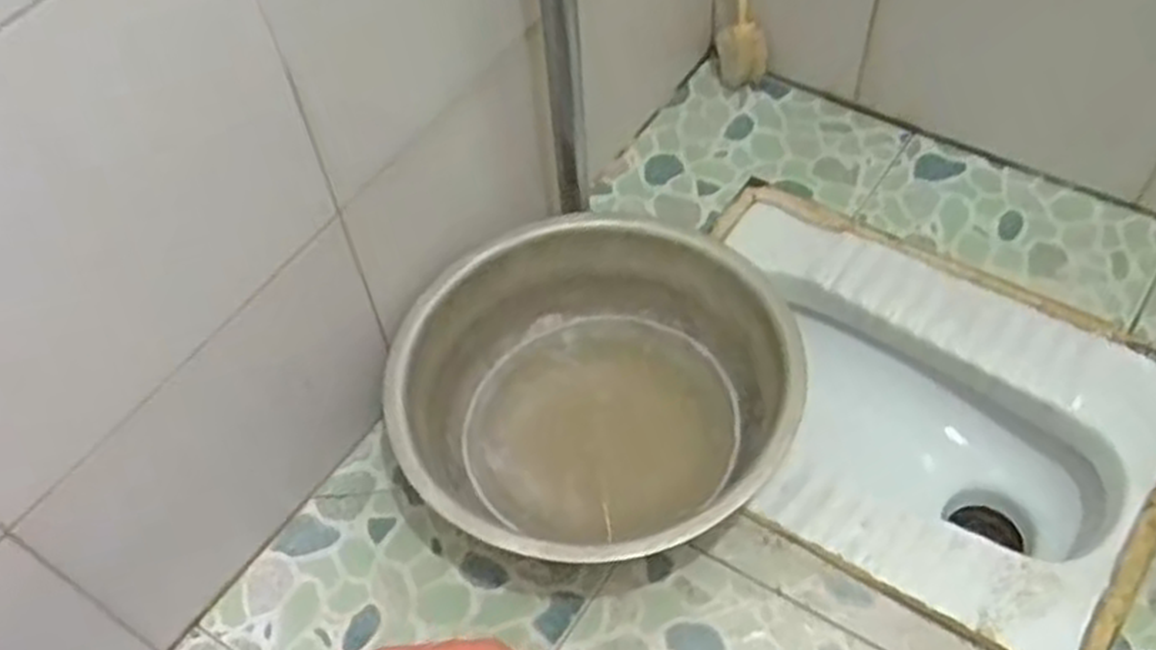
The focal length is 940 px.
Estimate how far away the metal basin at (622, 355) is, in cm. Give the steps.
Opposite edges: (383, 381), (808, 381)
True size ≈ 38.6 cm
Size in pixels = 808 - 383 = 425 px
Depth = focal length × true size / size in pixels = 940 × 38.6 / 425 = 85.4 cm
